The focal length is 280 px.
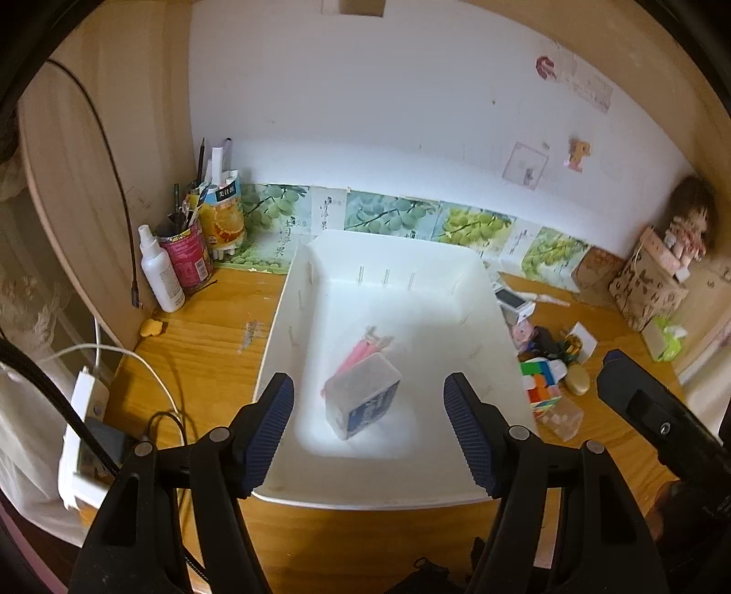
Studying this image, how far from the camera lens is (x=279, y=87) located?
0.281 metres

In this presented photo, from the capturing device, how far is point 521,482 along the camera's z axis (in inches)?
2.10

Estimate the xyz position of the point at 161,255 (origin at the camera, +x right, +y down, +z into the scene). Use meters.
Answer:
(-0.249, -0.064, 0.273)

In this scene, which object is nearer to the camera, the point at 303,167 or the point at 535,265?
the point at 303,167

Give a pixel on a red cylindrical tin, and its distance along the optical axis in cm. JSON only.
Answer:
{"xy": [185, 258], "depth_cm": 31.6}

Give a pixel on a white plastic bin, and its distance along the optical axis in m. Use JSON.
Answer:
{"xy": [490, 311], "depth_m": 0.297}

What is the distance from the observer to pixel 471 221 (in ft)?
1.423

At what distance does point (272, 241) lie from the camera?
446mm

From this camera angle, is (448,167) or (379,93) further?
(448,167)

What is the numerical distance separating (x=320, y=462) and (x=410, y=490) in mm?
90

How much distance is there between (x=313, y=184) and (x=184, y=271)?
0.230m

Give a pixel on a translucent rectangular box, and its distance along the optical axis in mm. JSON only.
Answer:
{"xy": [361, 395], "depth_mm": 207}

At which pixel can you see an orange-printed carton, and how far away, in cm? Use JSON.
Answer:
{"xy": [224, 215], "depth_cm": 34.5}

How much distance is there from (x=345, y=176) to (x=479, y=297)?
10.13 inches

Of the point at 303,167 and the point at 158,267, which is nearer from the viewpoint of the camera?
the point at 158,267

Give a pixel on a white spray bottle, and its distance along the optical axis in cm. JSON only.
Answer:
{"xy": [160, 272], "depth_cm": 27.8}

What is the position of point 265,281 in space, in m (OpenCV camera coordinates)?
(-0.144, -0.038, 0.388)

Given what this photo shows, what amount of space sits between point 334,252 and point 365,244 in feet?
0.140

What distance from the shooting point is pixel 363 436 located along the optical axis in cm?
25.9

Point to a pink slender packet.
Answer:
[354,357]

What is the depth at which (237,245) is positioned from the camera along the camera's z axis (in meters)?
0.400

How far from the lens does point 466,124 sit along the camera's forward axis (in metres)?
0.314

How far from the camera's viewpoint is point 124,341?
0.255 metres
